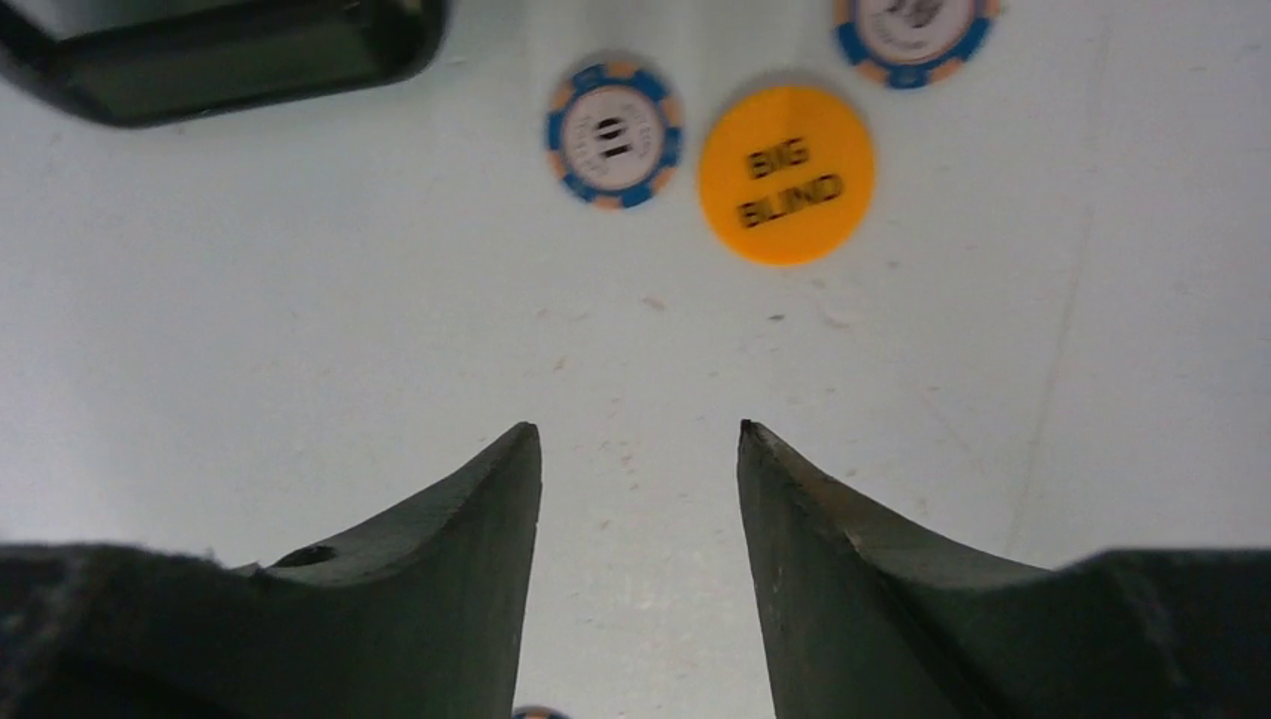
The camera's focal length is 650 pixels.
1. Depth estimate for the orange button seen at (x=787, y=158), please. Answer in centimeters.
It's roughly 17.8 cm from the lens.
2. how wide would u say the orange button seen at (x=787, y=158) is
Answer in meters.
0.048 m, roughly.
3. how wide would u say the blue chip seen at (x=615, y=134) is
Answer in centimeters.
Around 3.9 cm across.
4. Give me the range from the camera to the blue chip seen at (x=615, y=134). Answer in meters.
Roughly 0.182 m.
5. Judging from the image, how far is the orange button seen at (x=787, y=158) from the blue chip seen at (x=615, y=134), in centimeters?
Straight line: 4.9 cm.
